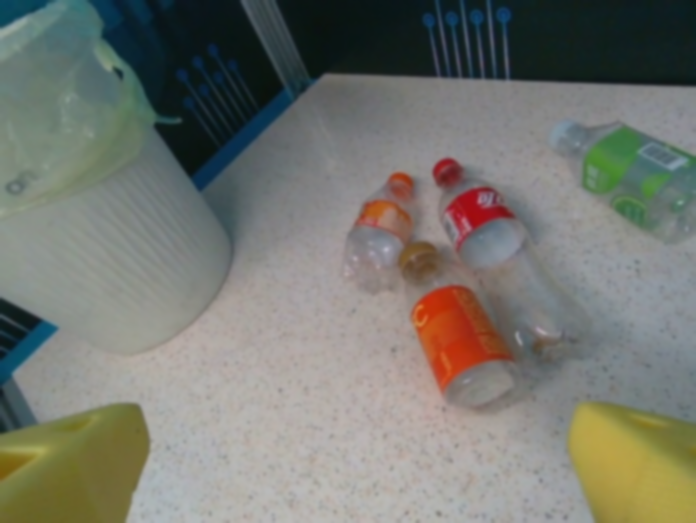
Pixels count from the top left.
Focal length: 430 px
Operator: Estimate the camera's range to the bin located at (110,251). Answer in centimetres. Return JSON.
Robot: {"value_cm": 40.1}
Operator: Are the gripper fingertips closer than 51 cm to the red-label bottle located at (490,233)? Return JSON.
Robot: {"value": true}
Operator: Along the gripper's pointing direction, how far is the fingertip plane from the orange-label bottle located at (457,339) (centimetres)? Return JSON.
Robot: {"value_cm": 18.3}
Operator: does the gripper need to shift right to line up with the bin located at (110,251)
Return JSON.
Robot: {"value": false}
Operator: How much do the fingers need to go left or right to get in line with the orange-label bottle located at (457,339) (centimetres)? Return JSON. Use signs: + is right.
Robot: {"right_cm": 7.5}
